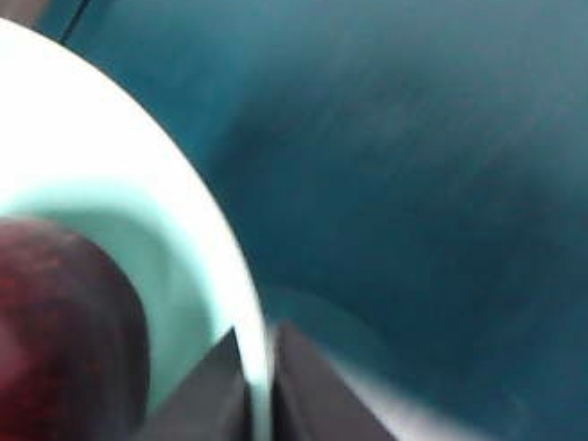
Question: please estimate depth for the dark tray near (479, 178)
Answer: 250 mm

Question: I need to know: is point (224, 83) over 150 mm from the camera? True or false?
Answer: true

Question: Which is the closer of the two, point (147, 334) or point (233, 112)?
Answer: point (147, 334)

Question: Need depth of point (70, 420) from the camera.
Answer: 117 mm

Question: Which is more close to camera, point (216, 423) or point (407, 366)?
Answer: point (216, 423)

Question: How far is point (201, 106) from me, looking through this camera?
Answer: 273 mm

